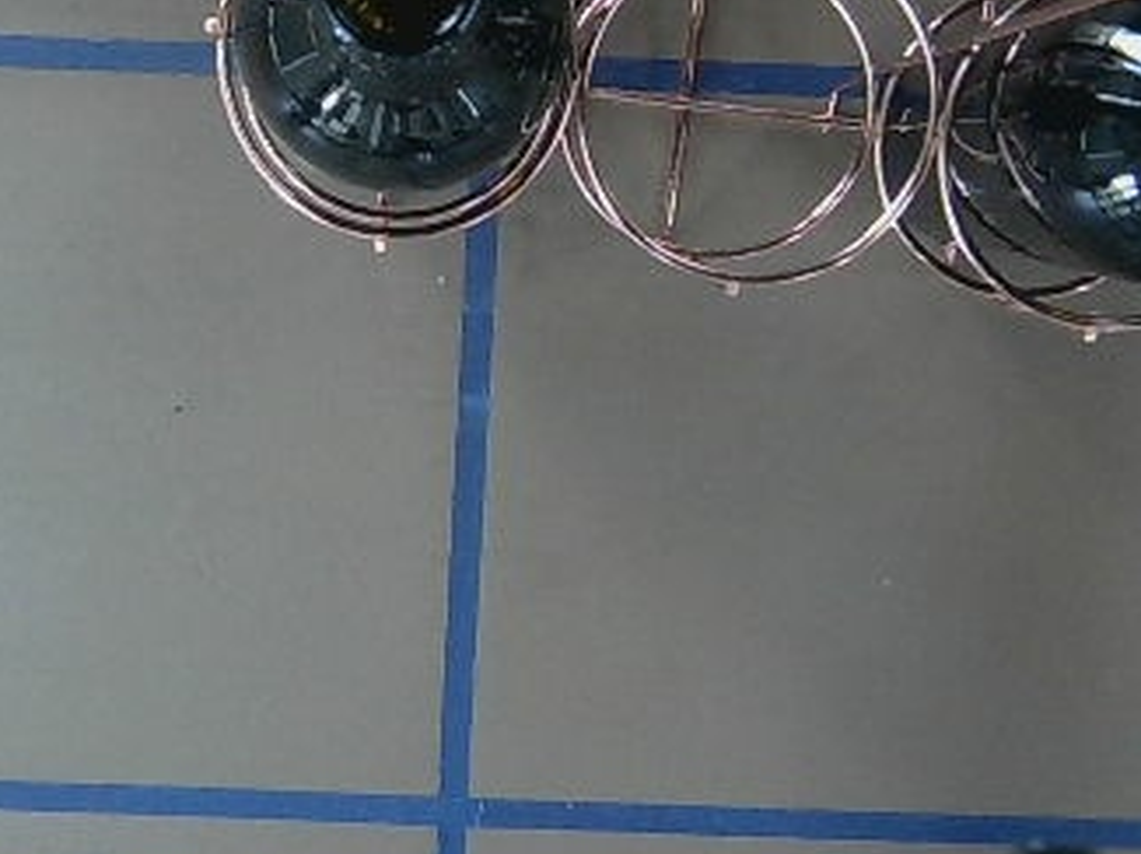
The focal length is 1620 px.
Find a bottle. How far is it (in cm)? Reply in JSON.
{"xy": [397, 26], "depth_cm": 24.3}
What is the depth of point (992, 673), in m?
0.519
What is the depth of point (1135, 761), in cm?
52.3
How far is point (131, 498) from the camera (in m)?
0.511
